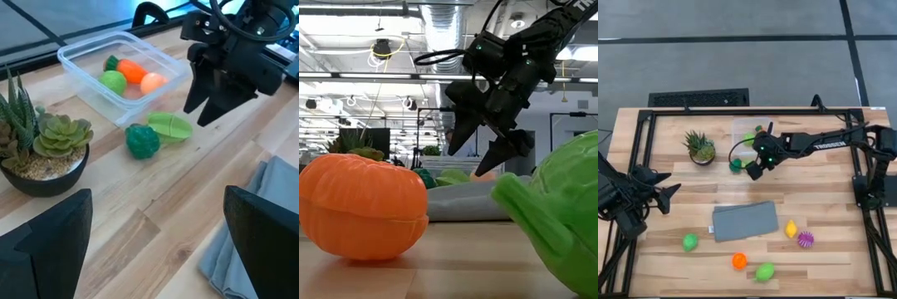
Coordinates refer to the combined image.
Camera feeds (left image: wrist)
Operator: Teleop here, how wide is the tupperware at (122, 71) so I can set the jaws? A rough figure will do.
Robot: 16 cm
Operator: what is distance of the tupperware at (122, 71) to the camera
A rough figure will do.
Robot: 49 cm
